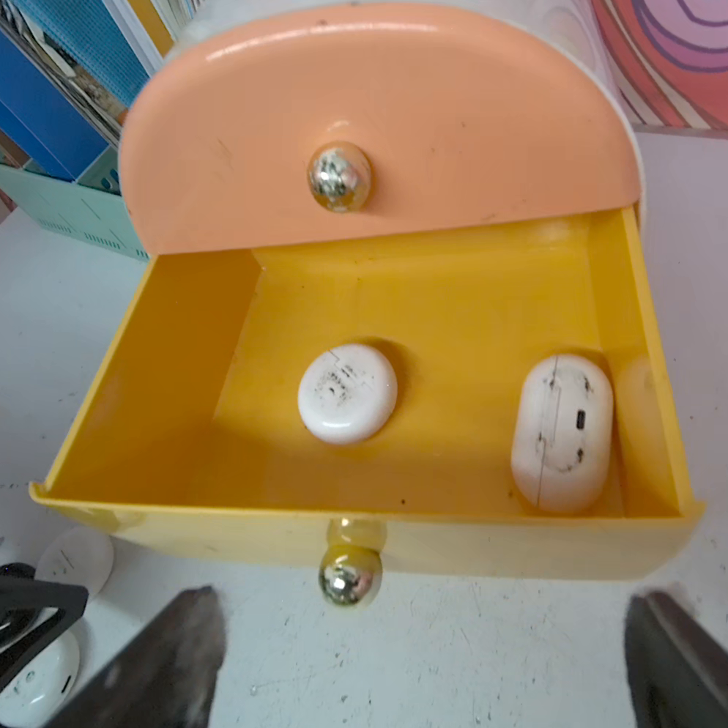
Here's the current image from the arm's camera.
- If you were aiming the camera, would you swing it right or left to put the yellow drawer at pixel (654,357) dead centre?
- right
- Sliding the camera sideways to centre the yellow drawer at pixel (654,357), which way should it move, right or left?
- right
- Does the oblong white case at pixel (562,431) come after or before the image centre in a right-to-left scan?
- before
